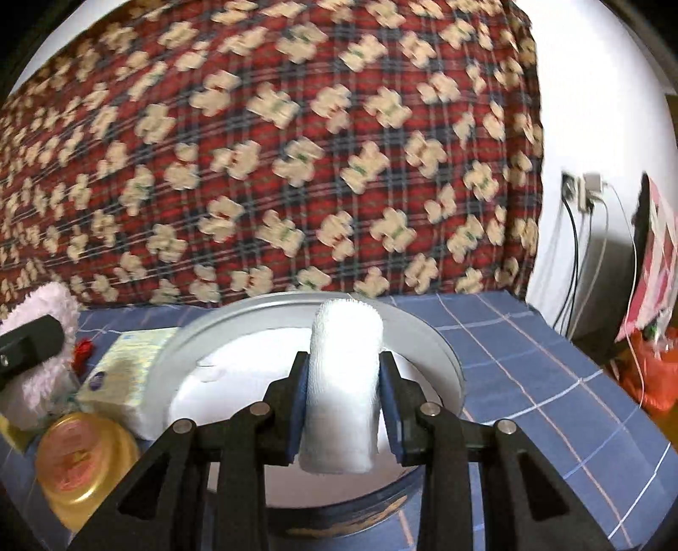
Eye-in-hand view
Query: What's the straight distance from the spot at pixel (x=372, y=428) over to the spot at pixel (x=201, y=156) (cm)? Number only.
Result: 41.0
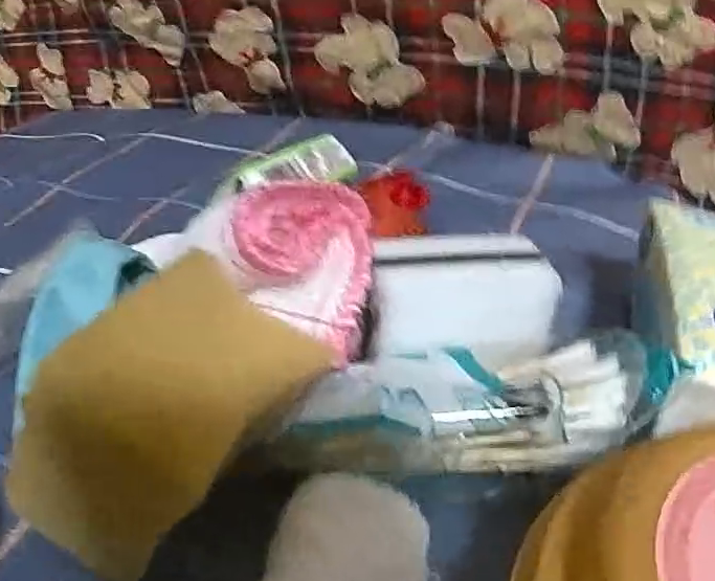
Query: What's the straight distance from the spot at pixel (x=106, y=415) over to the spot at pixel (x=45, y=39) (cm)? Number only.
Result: 57.6
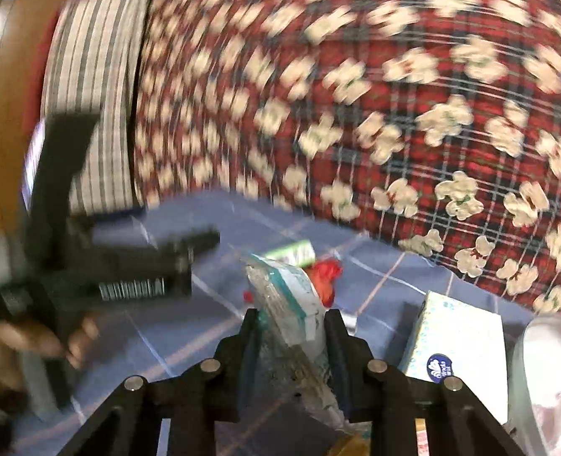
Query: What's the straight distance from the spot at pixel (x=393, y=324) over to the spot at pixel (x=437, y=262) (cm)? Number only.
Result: 18.5
